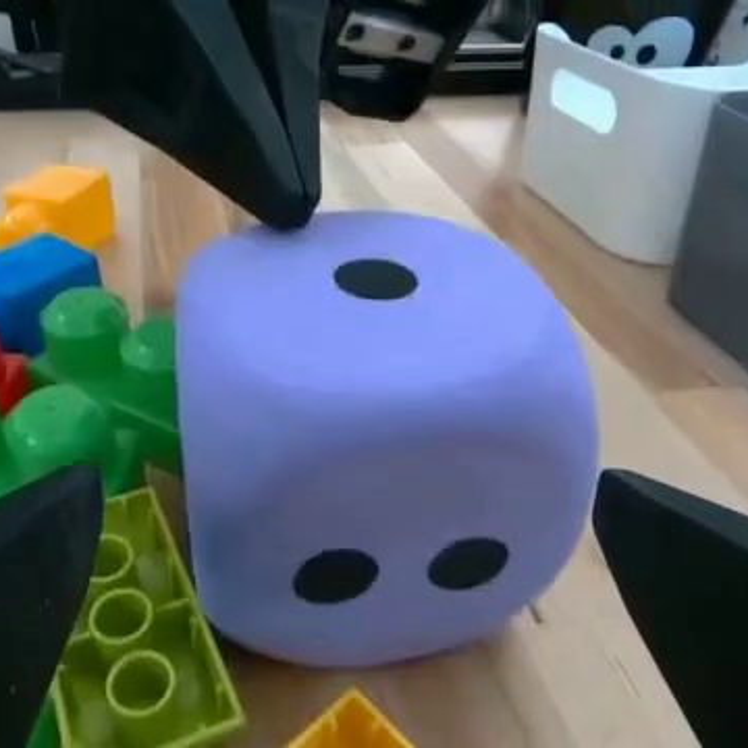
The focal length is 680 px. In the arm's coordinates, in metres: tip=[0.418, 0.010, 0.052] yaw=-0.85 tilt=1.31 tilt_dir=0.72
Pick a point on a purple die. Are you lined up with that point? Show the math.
Purple die: pixel (387, 422)
Spot straight below the gripper: (356, 503)
Error right in the image ≈ 0.005 m
Error up in the image ≈ 0.005 m
Image right, in the arm's axes = (cos(yaw), sin(yaw)) = (cos(-0.85), sin(-0.85)) = (0.660, -0.751)
Image up, in the arm's axes = (-sin(yaw), cos(yaw)) = (0.751, 0.660)
Move = error right × image right + error up × image up = 0.005 × (0.660, -0.751) + 0.005 × (0.751, 0.660) = (0.007, 0.000) m
Goal = tip + move = (0.418, 0.010) + (0.007, 0.000) = (0.425, 0.010) m
Distance to move = √(0.007² + 0.000²) = 0.007 m
Lined up (within 0.02 m)? 0.007 < 0.02, so yes
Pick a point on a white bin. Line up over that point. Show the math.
White bin: pixel (618, 115)
Spot straight below the gripper: (356, 503)
Error right in the image ≈ 0.134 m
Error up in the image ≈ 0.234 m
Image right, in the arm's axes = (cos(yaw), sin(yaw)) = (cos(-0.85), sin(-0.85)) = (0.660, -0.751)
Image up, in the arm's axes = (-sin(yaw), cos(yaw)) = (0.751, 0.660)
Move = error right × image right + error up × image up = 0.134 × (0.660, -0.751) + 0.234 × (0.751, 0.660) = (0.264, 0.054) m
Goal = tip + move = (0.418, 0.010) + (0.264, 0.054) = (0.682, 0.064) m
Distance to move = √(0.264² + 0.054²) = 0.269 m
Lined up before the move (within 0.02 m)? 0.269 ≥ 0.02, so no
